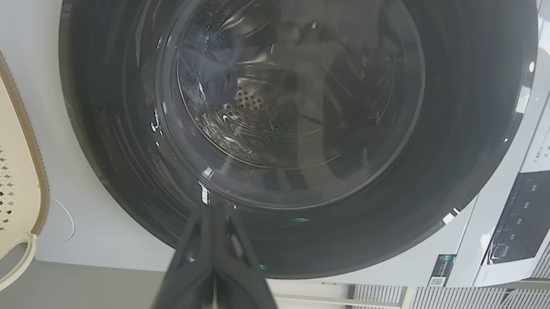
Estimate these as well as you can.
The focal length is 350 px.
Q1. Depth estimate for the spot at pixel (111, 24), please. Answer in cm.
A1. 31.4 centimeters

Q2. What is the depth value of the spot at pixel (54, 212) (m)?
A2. 0.478 meters

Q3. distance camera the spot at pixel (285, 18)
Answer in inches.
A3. 14.3 inches

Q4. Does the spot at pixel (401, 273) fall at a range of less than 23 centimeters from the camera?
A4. No

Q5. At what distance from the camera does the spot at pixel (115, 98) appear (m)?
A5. 0.347 meters

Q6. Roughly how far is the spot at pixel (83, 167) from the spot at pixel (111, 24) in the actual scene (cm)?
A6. 21.5 centimeters

